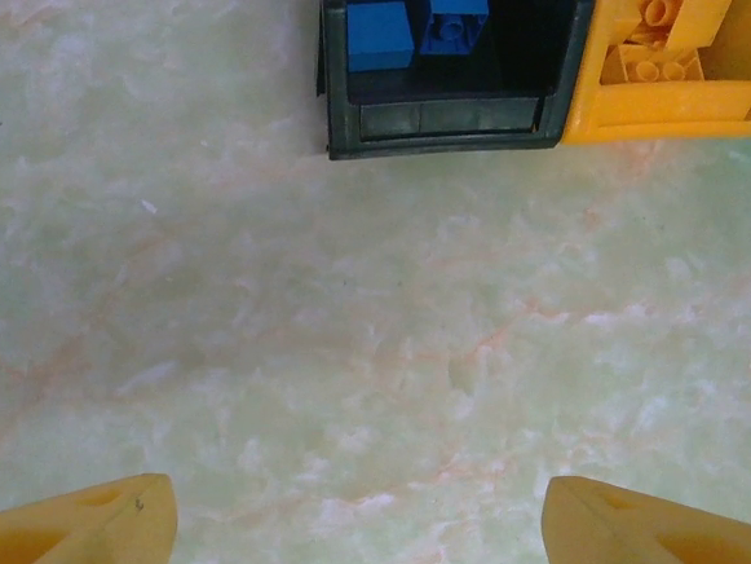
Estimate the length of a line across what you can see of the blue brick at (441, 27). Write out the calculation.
Real size ≈ 3.8 cm
Opposite edges: (414, 27), (482, 27)
Size in pixels = 482 - 414 = 68 px
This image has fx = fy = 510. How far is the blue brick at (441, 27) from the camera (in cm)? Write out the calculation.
Distance = focal length * real size / size in pixels = 510 * 3.8 / 68 = 28.5 cm
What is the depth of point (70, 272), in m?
0.251
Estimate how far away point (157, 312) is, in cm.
25.1
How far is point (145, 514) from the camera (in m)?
0.082
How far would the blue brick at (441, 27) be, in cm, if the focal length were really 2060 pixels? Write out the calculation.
Distance = focal length * real size / size in pixels = 2060 * 3.8 / 68 = 115.1 cm
